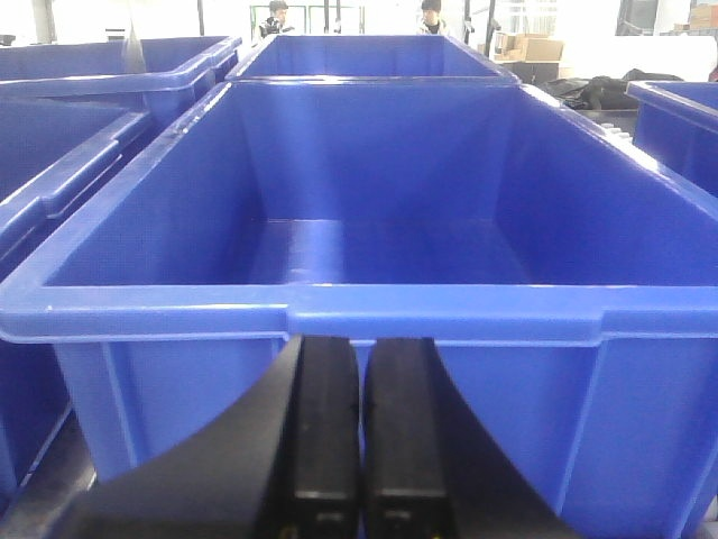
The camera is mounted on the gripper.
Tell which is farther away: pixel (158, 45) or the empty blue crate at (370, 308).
Pixel (158, 45)

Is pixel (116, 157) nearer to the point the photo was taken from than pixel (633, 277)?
No

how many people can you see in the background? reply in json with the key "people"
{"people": 2}

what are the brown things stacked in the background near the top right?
cardboard boxes

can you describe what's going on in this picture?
a dark gripper reaches in from the bottom edge, in front of a big open plastic container with nothing in it. more containers like it sit around and behind it. in the bright background there are people, some cardboard boxes and a dark crumpled heap.

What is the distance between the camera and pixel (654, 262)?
~348 millimetres

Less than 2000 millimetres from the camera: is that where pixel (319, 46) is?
Yes

